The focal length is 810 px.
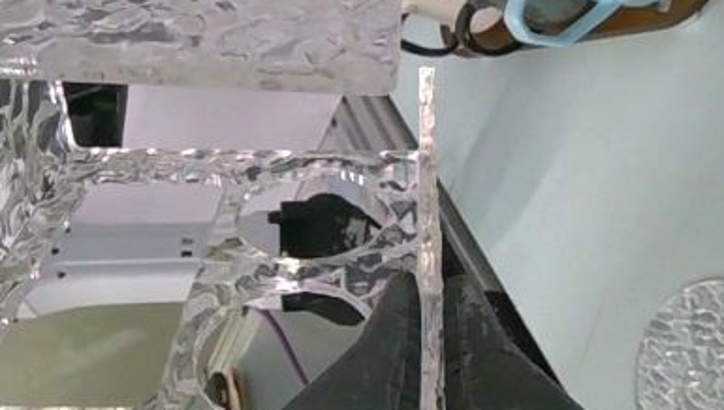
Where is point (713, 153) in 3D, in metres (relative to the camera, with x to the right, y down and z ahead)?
(0.208, -0.031, 0.460)

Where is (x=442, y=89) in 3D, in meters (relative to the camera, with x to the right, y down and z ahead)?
(0.076, -0.108, 0.748)

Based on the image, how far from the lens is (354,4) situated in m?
0.116

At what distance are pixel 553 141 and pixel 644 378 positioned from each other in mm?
193

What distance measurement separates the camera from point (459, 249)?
2.210ft

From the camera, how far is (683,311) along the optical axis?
46.1cm

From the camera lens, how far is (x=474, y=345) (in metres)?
0.101

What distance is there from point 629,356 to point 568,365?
55mm

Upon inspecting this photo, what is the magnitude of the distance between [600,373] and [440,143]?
0.288m

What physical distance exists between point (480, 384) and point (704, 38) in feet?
1.502

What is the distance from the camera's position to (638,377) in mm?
481

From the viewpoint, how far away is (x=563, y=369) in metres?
0.544

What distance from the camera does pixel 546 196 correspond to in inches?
23.18

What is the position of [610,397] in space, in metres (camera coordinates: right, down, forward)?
(0.157, 0.122, 0.500)

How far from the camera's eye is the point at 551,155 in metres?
0.593

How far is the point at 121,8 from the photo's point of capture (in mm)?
114
